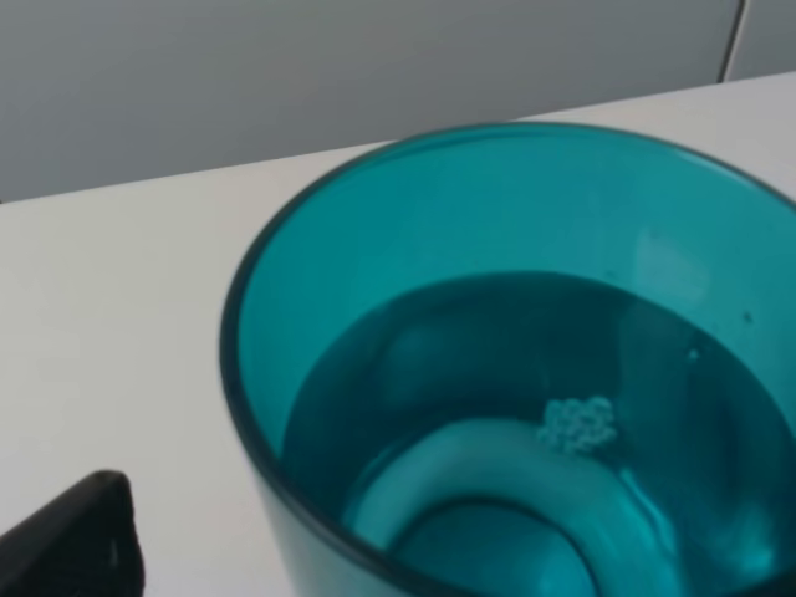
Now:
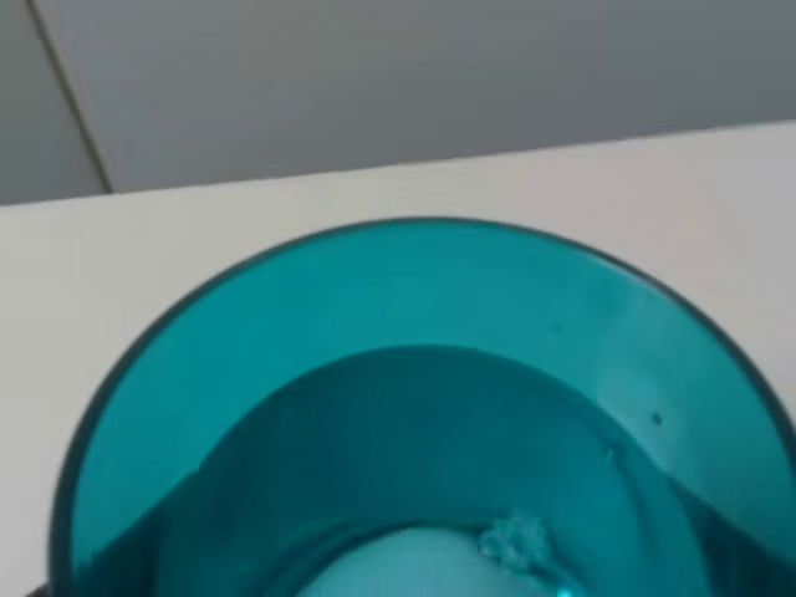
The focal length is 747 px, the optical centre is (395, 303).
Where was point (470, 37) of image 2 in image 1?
[368, 44]
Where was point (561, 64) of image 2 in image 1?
[460, 66]
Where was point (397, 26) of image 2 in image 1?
[293, 35]
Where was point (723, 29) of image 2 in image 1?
[611, 22]
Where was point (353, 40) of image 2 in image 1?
[250, 52]
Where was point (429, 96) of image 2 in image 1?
[334, 106]
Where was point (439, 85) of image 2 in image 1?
[342, 94]
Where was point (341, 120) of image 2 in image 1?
[247, 136]
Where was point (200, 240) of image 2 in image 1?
[86, 235]
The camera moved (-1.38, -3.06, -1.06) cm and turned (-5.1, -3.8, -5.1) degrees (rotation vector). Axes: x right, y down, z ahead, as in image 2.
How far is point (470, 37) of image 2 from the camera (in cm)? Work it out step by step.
Same point in image 1: (368, 44)
Lens distortion: small
Corrected for the turn = (368, 44) rotated by (5.1, 3.8, 5.1) degrees = (444, -32)
Disparity in y = -32 - 37 = -69 px
Pixels from centre = -32 - 303 = -335 px
Depth = (focal length * move down - pixels from centre * move ahead) / disparity = (747 * (-3.06) - (-335) * (-1.06)) / (-69) = (-2285.82 - 355.1) / (-69) = -2640.92 / (-69) = 38.3 cm
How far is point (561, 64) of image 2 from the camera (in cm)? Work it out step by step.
Same point in image 1: (460, 66)
Lens distortion: small
Corrected for the turn = (460, 66) rotated by (5.1, 3.8, 5.1) degrees = (538, -3)
Disparity in y = -3 - 64 = -67 px
Pixels from centre = -3 - 303 = -306 px
Depth = (focal length * move down - pixels from centre * move ahead) / disparity = (747 * (-3.06) - (-306) * (-1.06)) / (-67) = (-2285.82 - 324.36) / (-67) = -2610.18 / (-67) = 39.0 cm
